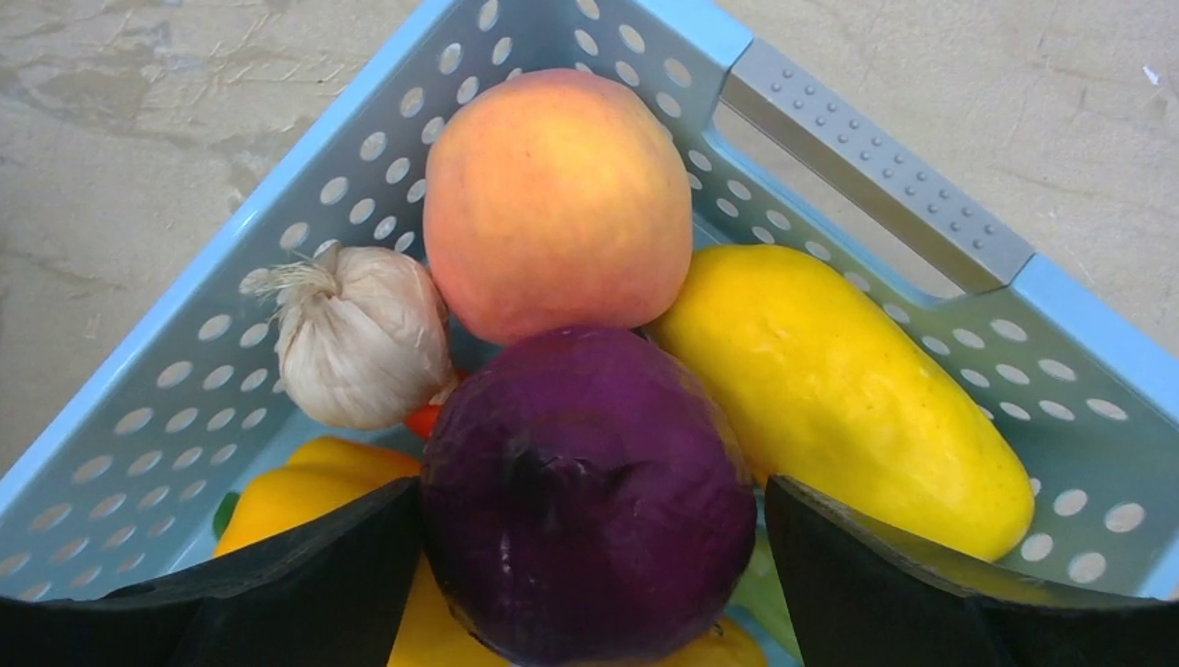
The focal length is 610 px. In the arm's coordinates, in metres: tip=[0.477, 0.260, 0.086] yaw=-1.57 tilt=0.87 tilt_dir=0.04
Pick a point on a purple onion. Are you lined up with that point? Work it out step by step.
Purple onion: pixel (584, 473)
Where the gripper would land, going straight down: (590, 489)
Gap right in the image: about 0.001 m
Gap up in the image: about 0.008 m
Image right, in the arm's axes = (cos(yaw), sin(yaw)) = (cos(-1.57), sin(-1.57)) = (0.001, -1.000)
Image up, in the arm's axes = (-sin(yaw), cos(yaw)) = (1.000, 0.001)
Move = gap right * image right + gap up * image up = 0.001 * (0.001, -1.000) + 0.008 * (1.000, 0.001) = (0.008, -0.001) m
Goal = tip + move = (0.477, 0.260) + (0.008, -0.001) = (0.485, 0.259) m
Distance to move = sqrt(0.008^2 + (-0.001)^2) = 0.008 m
Lined up (within 0.02 m)? 0.008 < 0.02, so yes
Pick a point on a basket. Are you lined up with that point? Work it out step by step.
Basket: pixel (167, 403)
Where the gripper would land, going straight down: (590, 489)
Gap right in the image: about -0.107 m
Gap up in the image: about 0.021 m
Image right, in the arm's axes = (cos(yaw), sin(yaw)) = (cos(-1.57), sin(-1.57)) = (0.001, -1.000)
Image up, in the arm's axes = (-sin(yaw), cos(yaw)) = (1.000, 0.001)
Move = gap right * image right + gap up * image up = -0.107 * (0.001, -1.000) + 0.021 * (1.000, 0.001) = (0.021, 0.107) m
Goal = tip + move = (0.477, 0.260) + (0.021, 0.107) = (0.498, 0.367) m
Distance to move = sqrt(0.021^2 + 0.107^2) = 0.109 m
Lined up (within 0.02 m)? 0.109 >= 0.02, so no
